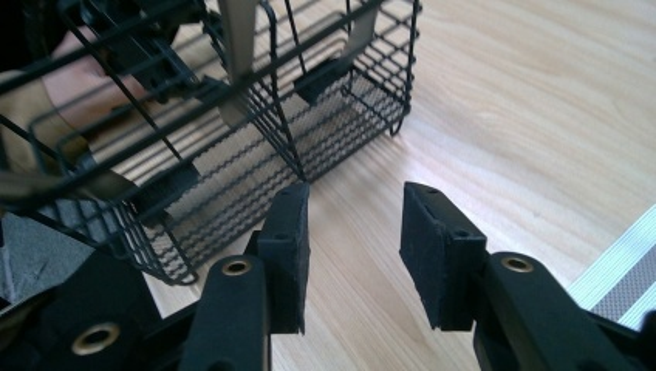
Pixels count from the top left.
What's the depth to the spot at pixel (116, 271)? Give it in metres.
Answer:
Close to 0.253 m.
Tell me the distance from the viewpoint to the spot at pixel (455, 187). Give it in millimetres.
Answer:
It's 239 mm away.
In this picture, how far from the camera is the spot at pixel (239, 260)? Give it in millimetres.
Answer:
I'd estimate 71 mm.
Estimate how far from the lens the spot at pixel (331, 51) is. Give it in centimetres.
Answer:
The camera is 33.6 cm from the spot at pixel (331, 51).
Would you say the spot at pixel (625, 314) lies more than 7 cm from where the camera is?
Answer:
yep
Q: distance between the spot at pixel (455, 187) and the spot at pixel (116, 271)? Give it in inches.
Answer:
I'd say 10.2 in.
